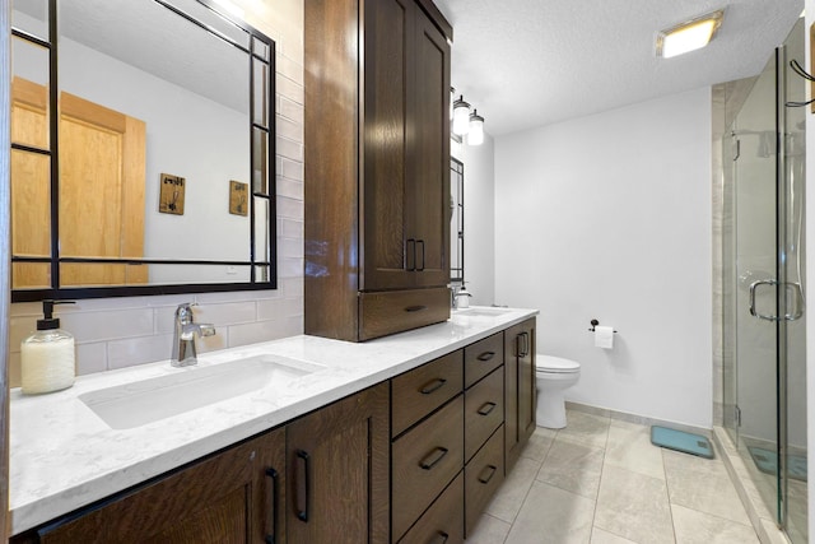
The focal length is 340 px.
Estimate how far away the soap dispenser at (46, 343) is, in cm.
73.2
